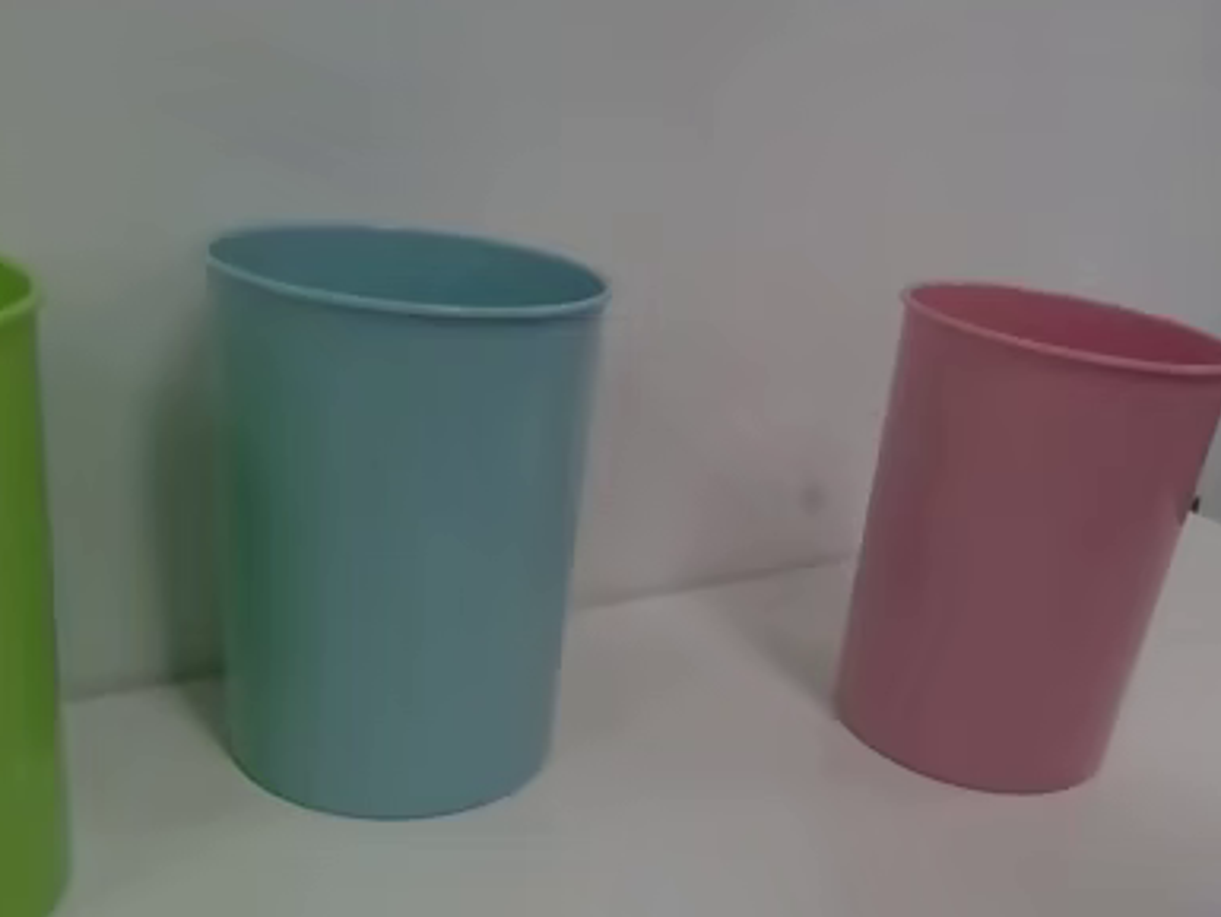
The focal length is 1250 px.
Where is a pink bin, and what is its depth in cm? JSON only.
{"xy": [1029, 537], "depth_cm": 57.0}
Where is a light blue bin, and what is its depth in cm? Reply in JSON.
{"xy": [398, 515], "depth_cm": 47.8}
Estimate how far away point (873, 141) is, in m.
0.72
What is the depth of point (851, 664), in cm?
66.3
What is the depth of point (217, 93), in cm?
51.3
